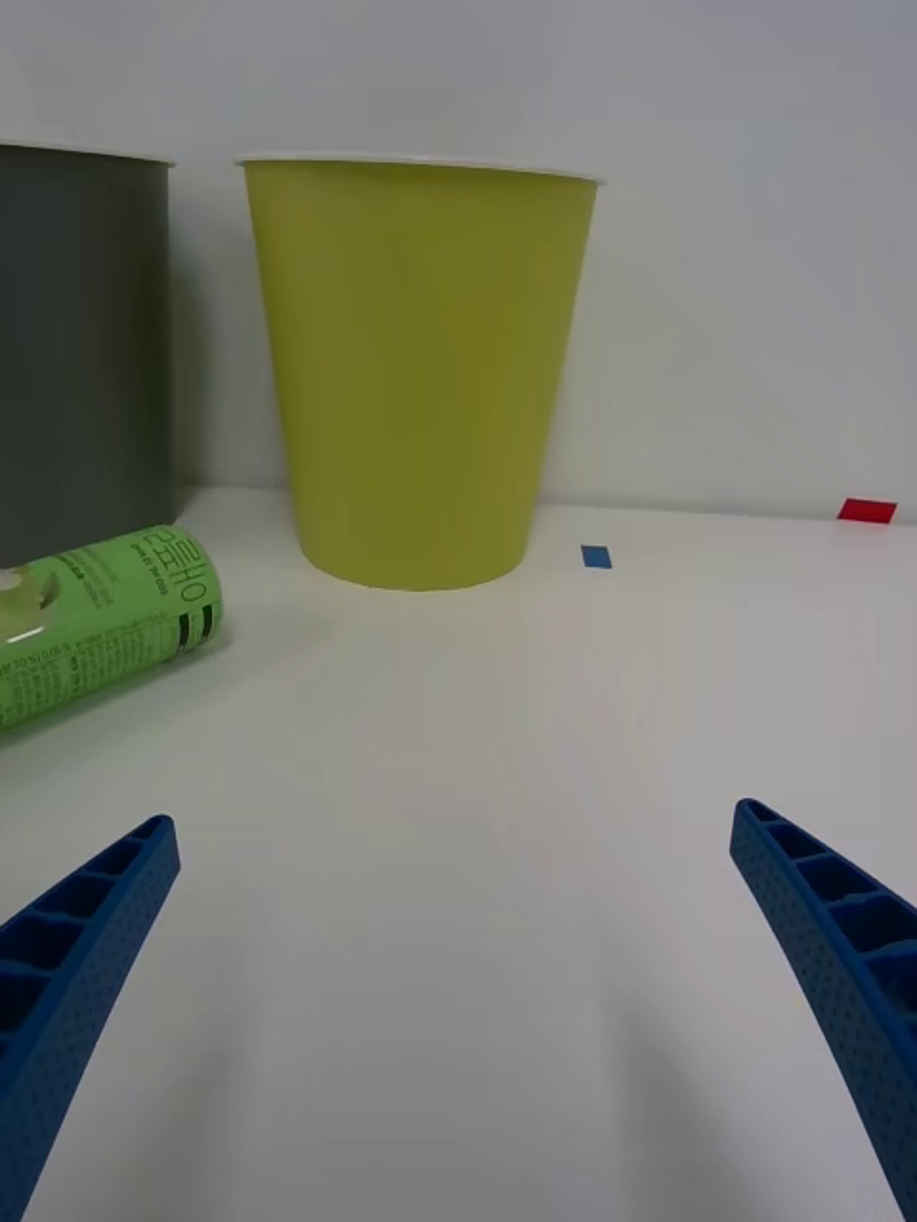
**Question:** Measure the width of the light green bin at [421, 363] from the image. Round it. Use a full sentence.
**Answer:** The light green bin at [421, 363] has a width of 17 centimeters.

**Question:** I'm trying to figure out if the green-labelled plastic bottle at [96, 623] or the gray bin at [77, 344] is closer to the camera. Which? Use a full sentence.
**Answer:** Between the gray bin at [77, 344] and the green-labelled plastic bottle at [96, 623], the nearer to the camera turns out to be the green-labelled plastic bottle.

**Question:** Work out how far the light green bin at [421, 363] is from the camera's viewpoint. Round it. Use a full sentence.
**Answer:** The range from the camera to the light green bin at [421, 363] is 39 centimeters.

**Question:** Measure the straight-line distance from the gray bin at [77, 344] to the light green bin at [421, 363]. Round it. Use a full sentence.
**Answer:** The distance of the gray bin at [77, 344] from the light green bin at [421, 363] is about 20 centimeters.

